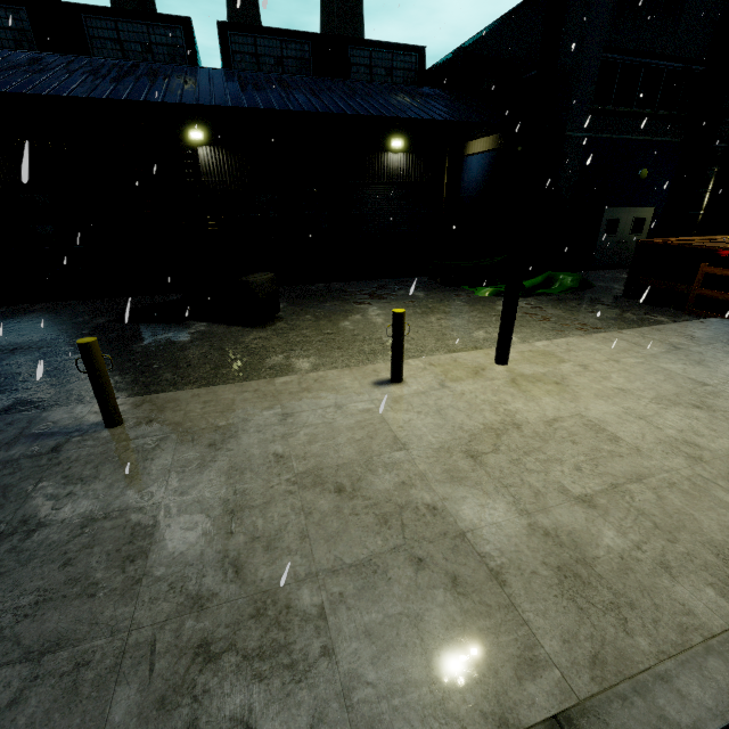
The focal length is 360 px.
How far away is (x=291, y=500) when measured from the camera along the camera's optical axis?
141 inches

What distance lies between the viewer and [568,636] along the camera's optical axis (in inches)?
96.0

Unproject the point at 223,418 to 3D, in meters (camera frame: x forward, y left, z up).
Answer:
(4.96, 1.91, -0.74)

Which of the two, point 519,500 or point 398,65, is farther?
point 398,65

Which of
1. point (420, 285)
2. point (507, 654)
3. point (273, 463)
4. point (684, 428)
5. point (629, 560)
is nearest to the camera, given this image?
point (507, 654)

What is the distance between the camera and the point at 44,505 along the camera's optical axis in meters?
3.55

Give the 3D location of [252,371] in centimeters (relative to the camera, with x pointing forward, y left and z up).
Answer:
(669, 206, -14)

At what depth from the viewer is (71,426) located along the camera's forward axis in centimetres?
481

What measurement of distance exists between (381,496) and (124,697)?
226 cm

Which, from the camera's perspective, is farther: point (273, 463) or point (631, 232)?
point (631, 232)

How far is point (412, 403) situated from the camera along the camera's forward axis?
529 centimetres

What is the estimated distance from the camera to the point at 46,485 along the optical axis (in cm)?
379

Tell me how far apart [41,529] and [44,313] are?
9.94 metres

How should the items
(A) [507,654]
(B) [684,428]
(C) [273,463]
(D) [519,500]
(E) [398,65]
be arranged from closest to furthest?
1. (A) [507,654]
2. (D) [519,500]
3. (C) [273,463]
4. (B) [684,428]
5. (E) [398,65]

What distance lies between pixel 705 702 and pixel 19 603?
4523 millimetres

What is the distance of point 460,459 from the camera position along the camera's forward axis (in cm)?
413

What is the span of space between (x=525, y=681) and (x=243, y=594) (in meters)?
1.96

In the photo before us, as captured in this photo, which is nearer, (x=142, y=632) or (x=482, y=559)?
(x=142, y=632)

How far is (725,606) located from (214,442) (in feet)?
15.9

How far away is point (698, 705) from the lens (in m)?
2.08

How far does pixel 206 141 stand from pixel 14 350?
12938 mm

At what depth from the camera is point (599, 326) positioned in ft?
29.5

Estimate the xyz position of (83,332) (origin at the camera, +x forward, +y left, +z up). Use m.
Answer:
(8.89, 6.85, 0.79)
